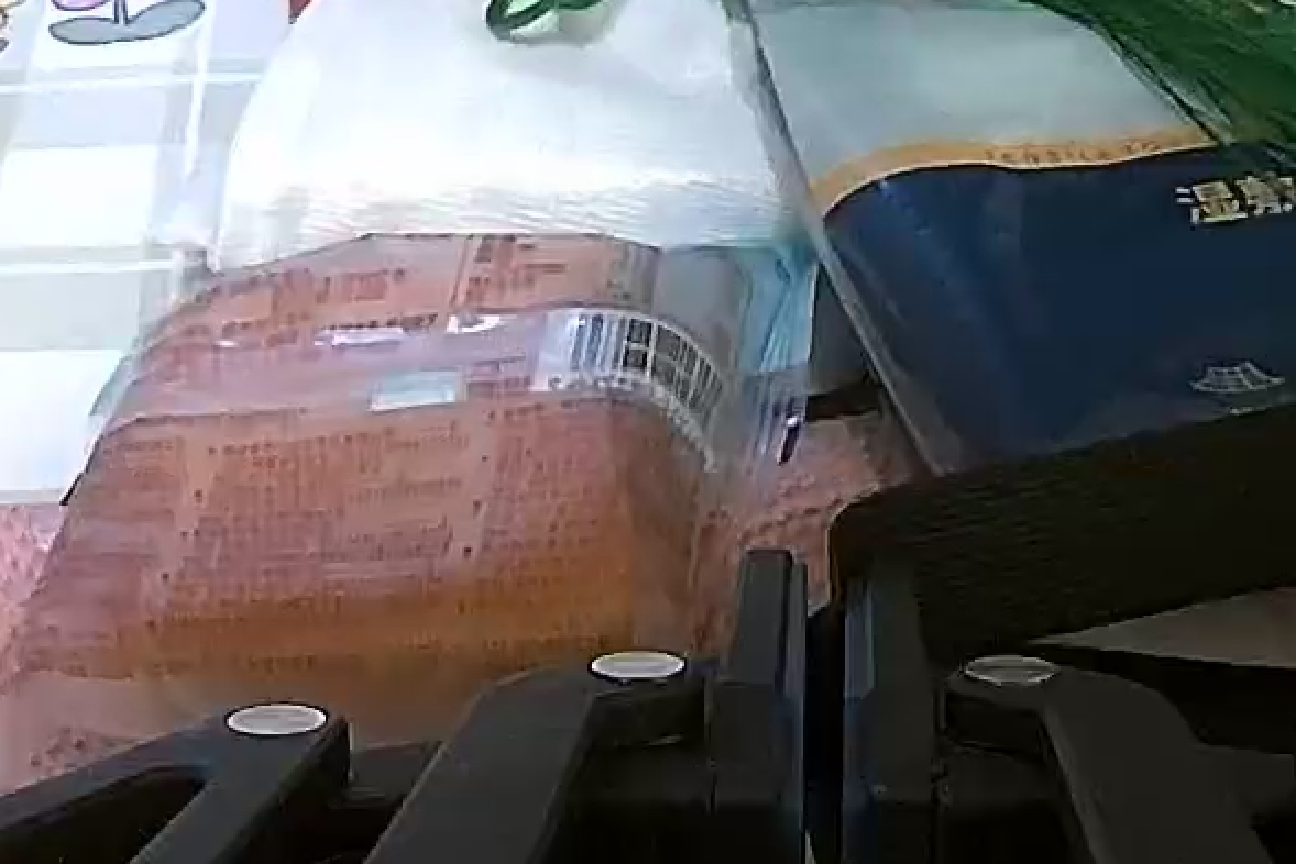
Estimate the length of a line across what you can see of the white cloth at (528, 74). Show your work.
True size ≈ 8.3 cm
Edges: (261, 80), (758, 70)
Apparent size = sqrt((758 - 261)^2 + (80 - 70)^2) = 497 px
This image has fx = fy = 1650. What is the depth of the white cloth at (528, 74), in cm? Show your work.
Distance from the camera = focal length * true size / apparent size = 1650 * 8.3 / 497 = 27.6 cm
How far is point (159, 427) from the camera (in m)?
0.214
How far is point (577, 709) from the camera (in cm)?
9.7
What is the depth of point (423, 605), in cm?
19.0
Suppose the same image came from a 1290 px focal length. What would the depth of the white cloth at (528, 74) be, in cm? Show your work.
Distance from the camera = focal length * true size / apparent size = 1290 * 8.3 / 497 = 21.5 cm
